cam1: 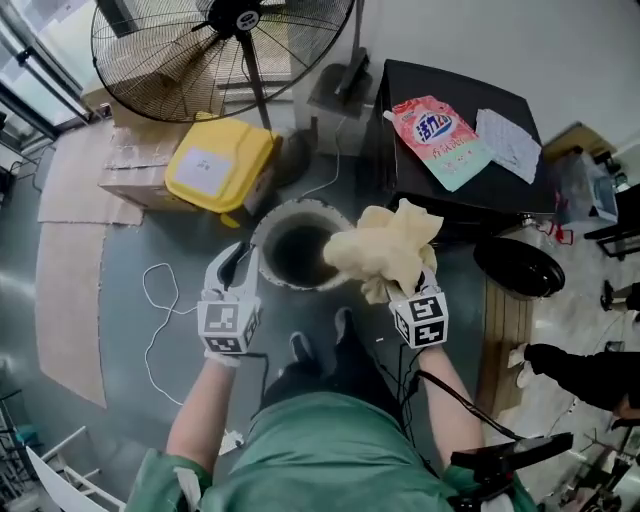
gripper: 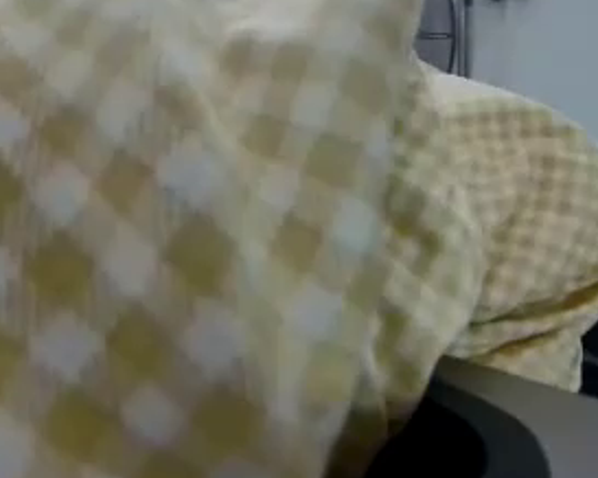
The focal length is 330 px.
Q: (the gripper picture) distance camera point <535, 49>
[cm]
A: 63.5 centimetres
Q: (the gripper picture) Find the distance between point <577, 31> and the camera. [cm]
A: 55.8 centimetres
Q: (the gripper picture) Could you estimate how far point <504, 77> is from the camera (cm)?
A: 71.0 centimetres
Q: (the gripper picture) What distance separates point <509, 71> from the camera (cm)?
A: 69.6 centimetres
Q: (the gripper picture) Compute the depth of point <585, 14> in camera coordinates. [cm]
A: 52.5 centimetres
